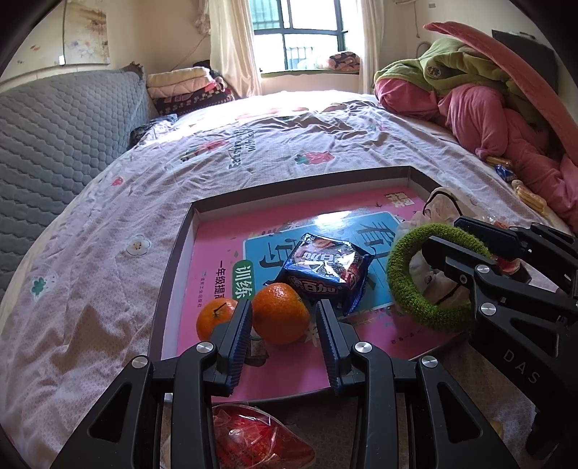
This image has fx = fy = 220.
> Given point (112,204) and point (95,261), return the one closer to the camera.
Point (95,261), it seems.
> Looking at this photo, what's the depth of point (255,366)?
It's roughly 13.2 centimetres from the lens.
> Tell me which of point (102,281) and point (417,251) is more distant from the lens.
The farther one is point (102,281).
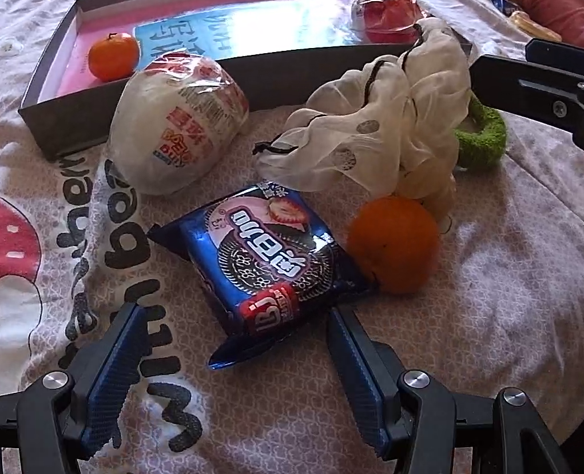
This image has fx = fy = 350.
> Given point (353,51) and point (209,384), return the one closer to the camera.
Point (209,384), it seems.
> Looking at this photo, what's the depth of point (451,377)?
It's roughly 11.9 centimetres from the lens.
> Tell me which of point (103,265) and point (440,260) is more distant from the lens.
The farther one is point (440,260).
